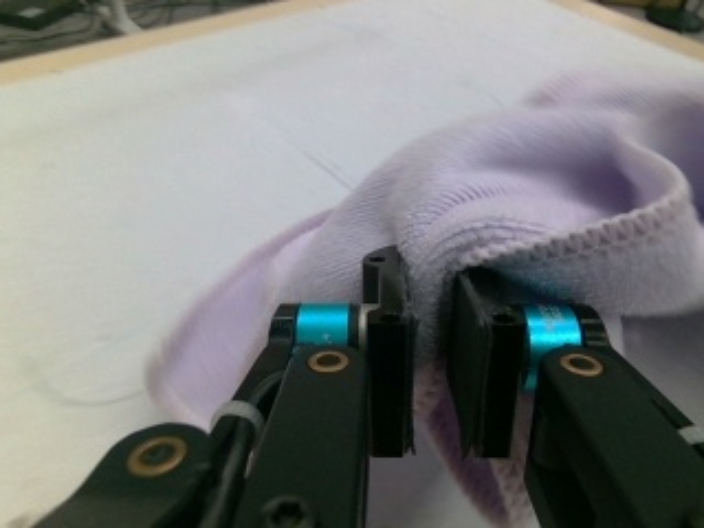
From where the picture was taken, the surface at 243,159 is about 245 millimetres away.
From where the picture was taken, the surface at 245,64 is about 314 millimetres away.
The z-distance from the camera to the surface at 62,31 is 1743 millimetres.
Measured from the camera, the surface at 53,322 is 175 millimetres away.
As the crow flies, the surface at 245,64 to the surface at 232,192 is 130 millimetres.
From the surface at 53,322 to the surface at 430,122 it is 211 millimetres.
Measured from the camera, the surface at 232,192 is 227 millimetres away.
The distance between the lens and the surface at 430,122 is 278 millimetres.
